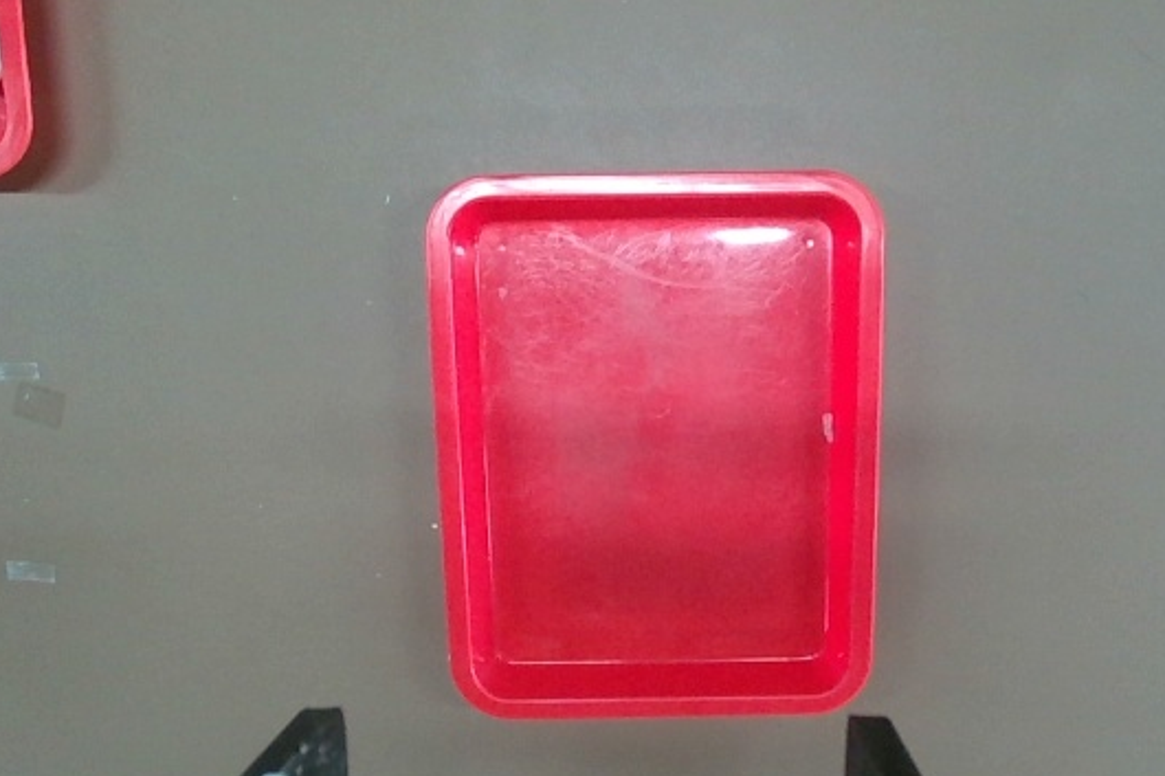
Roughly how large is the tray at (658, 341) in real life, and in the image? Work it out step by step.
Physical size ~ 33.0 cm
Opposite edges: (653, 176), (664, 712)
Size in the image = sqrt((664 - 653)**2 + (712 - 176)**2) = 536 px
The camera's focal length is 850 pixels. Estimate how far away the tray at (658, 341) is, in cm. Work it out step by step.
Depth = focal length * physical size / size in the image = 850 * 33.0 / 536 = 52.3 cm
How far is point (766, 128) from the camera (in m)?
0.51
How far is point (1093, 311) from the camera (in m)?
0.53
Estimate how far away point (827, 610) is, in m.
0.56
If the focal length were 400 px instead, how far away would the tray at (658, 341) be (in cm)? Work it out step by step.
Depth = focal length * physical size / size in the image = 400 * 33.0 / 536 = 24.6 cm
